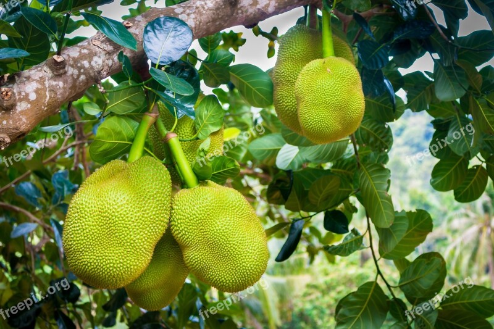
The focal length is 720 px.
Q1. Which measures more along its longest side: the green stem seen at (181, 160) or the cluster of jackfruit seen at (161, 234)?
A1. the cluster of jackfruit

Q2. how long is the thing, the dark green leaf seen at (112, 29)
Roughly is fine.
A2. around 0.1 metres

